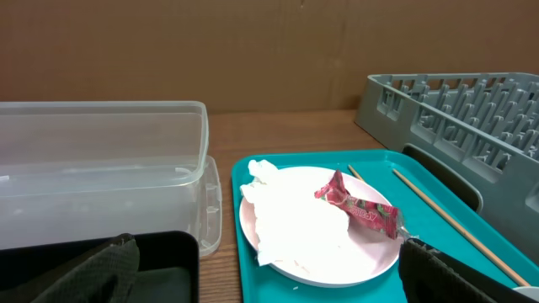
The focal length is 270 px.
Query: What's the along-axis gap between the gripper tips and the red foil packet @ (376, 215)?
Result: About 0.153 metres
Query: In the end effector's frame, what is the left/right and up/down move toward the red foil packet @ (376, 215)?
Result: Right: 0.110 metres and down: 0.110 metres
